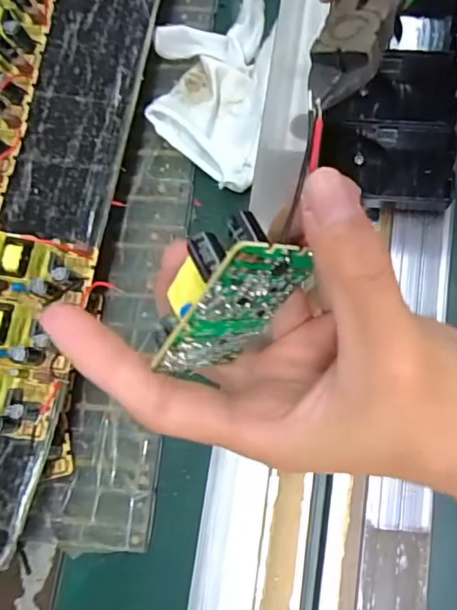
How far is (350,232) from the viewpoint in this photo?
13.8cm

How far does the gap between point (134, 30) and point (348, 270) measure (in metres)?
0.28

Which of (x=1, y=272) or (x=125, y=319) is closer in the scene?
(x=1, y=272)

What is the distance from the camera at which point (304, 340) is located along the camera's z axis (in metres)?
0.19

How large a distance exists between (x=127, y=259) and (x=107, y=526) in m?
0.16

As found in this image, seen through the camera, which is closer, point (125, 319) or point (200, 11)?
point (125, 319)

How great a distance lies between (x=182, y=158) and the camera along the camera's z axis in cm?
35.1

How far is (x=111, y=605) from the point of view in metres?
0.30

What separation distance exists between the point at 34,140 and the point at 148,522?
242 mm

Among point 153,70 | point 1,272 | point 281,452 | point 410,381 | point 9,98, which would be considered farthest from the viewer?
point 153,70

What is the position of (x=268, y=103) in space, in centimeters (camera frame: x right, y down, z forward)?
(3.0, -13.4, 33.9)

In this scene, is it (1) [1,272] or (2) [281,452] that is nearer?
(2) [281,452]

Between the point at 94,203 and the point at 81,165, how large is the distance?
0.087 ft

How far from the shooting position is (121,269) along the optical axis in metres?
0.34

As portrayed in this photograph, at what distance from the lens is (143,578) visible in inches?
11.81

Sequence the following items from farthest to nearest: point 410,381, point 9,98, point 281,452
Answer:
point 9,98 > point 281,452 > point 410,381

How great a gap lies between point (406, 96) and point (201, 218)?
156 mm

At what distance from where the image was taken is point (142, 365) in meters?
0.17

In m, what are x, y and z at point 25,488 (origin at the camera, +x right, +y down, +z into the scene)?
(-0.105, 0.099, 0.290)

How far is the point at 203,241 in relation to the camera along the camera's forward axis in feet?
0.51

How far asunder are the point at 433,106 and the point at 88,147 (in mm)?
206

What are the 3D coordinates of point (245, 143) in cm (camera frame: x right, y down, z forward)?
(1.5, -10.8, 34.3)

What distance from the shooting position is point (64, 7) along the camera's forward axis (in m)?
0.36
